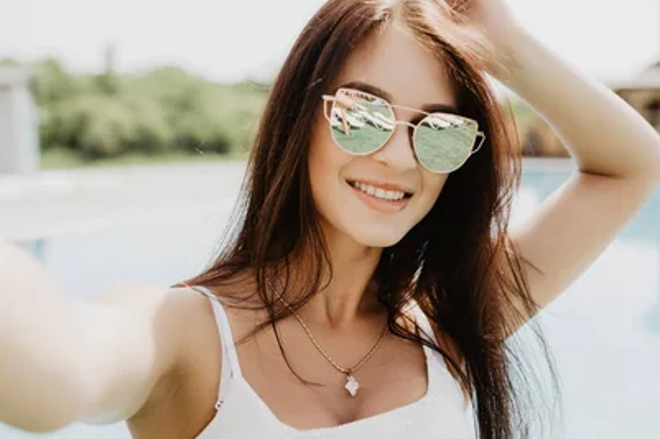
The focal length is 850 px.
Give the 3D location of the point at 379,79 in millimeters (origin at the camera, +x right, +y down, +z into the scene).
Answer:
(82, -232, 1398)

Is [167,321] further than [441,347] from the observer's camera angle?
No

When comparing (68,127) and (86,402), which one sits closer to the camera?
(86,402)

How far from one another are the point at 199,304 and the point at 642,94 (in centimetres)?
2318

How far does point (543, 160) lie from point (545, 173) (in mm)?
3208

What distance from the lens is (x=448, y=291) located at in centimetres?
165

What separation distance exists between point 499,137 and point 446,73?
0.17m

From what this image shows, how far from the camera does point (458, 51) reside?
4.64ft

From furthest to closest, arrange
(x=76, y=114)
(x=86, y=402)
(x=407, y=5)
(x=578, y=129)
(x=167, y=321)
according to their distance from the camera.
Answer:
(x=76, y=114), (x=578, y=129), (x=407, y=5), (x=167, y=321), (x=86, y=402)

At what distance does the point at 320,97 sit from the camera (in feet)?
4.60

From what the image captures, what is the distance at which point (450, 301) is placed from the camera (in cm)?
164

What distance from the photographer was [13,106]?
70.3 ft

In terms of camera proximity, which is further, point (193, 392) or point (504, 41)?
point (504, 41)

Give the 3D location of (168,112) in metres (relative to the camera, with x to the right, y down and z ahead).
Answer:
(-7.06, -4.69, 37.34)

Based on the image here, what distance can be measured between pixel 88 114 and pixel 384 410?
110 feet

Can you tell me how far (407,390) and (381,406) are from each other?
7 cm

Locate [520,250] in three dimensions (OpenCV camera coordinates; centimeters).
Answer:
(39, 6, 172)

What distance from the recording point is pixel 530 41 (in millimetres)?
1618

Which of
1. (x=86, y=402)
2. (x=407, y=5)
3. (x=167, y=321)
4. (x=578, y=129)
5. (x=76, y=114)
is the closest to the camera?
(x=86, y=402)

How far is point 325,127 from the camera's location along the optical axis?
1401mm

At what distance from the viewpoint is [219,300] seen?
1364 mm

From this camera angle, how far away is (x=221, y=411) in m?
1.22

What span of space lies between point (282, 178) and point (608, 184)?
73 centimetres
